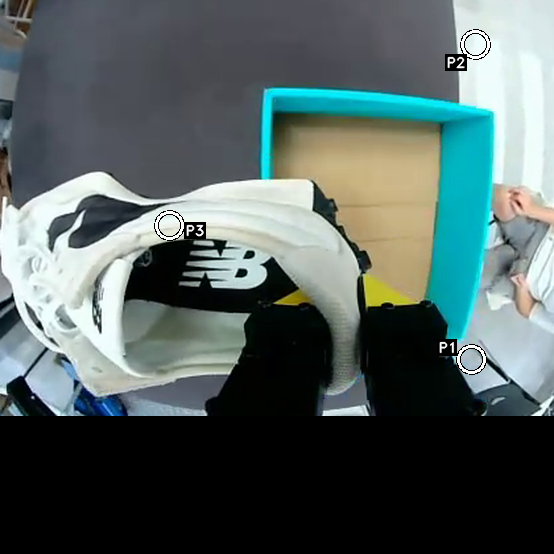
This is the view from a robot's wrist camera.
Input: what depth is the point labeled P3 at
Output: 9.7 cm
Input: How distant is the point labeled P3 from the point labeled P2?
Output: 172.8 cm
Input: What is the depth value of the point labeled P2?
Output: 105.4 cm
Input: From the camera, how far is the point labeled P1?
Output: 153.6 cm
